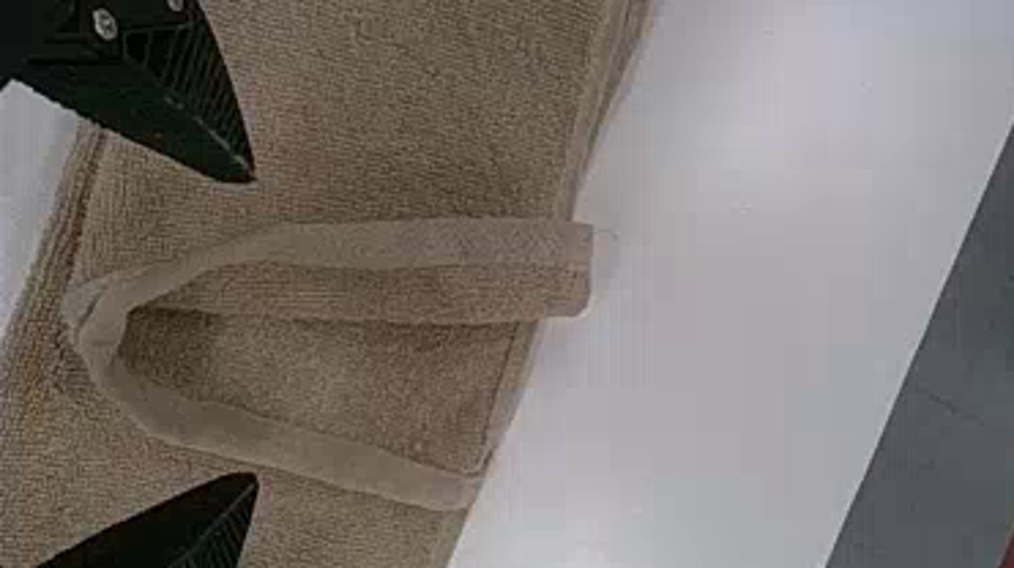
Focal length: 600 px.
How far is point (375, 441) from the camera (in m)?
0.23
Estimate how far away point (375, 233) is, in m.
0.19
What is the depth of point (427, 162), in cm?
21.5
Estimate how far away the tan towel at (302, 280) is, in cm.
21.0
